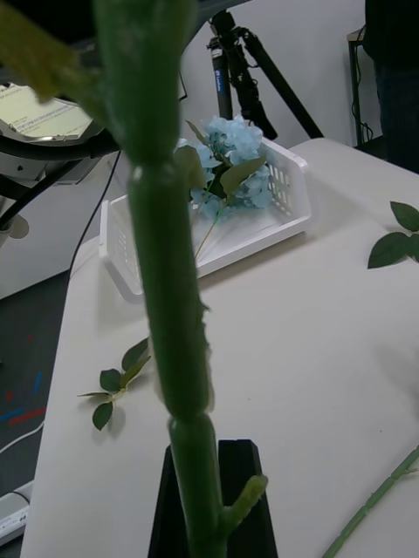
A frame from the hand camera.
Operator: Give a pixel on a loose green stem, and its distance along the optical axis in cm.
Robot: (375, 500), 28.5 centimeters
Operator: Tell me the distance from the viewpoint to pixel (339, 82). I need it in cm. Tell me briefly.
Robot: Looks like 209.4 centimeters.
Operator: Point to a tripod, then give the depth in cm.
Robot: (240, 61), 93.8 centimeters
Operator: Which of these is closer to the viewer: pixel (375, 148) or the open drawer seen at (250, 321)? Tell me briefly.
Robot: The camera can't see the open drawer from here.
